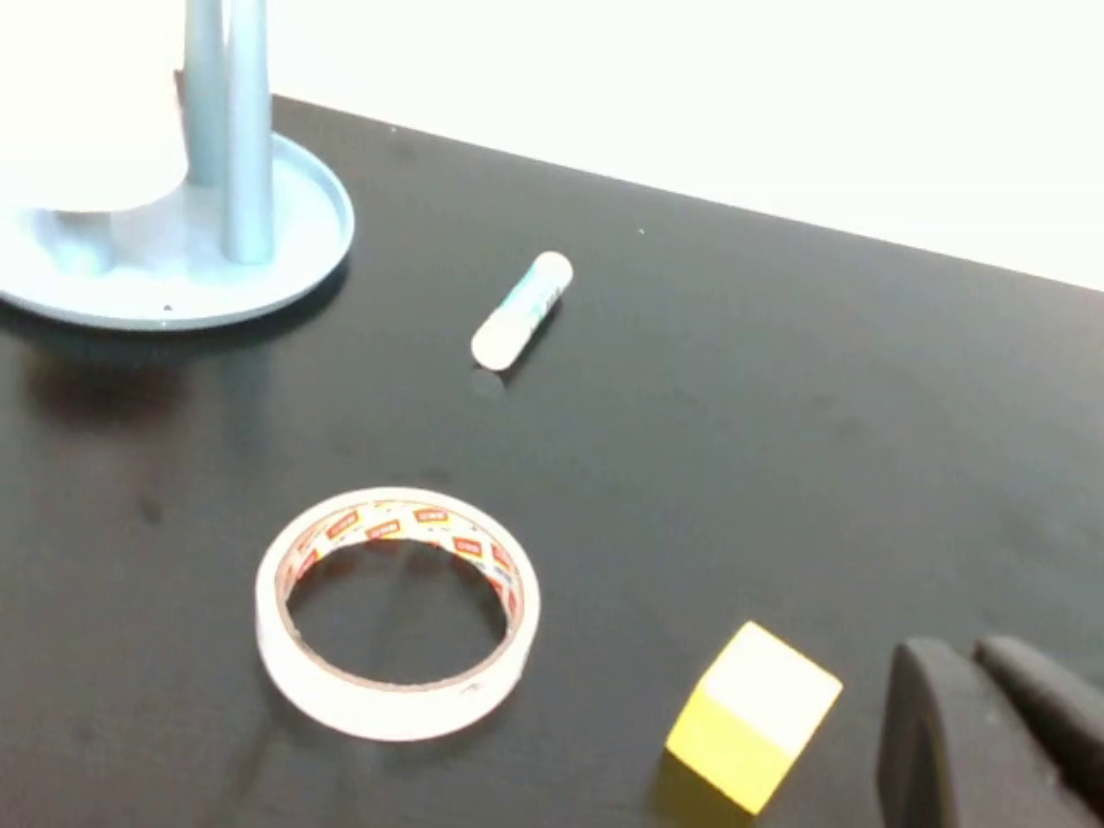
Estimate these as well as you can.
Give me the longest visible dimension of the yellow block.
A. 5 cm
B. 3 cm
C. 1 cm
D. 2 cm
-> A
